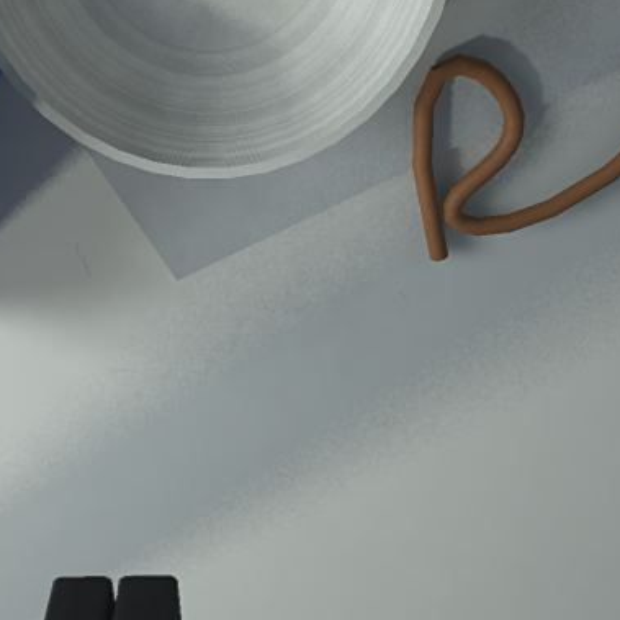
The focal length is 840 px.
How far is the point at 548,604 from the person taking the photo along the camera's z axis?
0.39 m

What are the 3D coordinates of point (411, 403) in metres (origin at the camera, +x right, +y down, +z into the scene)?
(0.037, 0.034, 0.311)

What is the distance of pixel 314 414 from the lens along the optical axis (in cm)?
31.0

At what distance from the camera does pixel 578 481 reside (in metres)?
0.34

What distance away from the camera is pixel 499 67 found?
24.1 cm

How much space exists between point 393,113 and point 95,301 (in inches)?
4.43

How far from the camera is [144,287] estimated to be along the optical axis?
27.2 cm

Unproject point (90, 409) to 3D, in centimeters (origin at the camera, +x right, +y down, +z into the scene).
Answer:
(-7.9, 3.6, 29.9)

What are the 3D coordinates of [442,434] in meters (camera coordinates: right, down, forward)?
(0.050, 0.047, 0.321)

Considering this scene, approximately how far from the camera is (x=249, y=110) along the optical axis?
0.738 ft

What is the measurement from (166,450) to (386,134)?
0.14m

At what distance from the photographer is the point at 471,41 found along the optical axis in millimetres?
236

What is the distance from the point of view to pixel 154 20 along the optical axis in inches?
8.67

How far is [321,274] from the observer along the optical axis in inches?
10.85
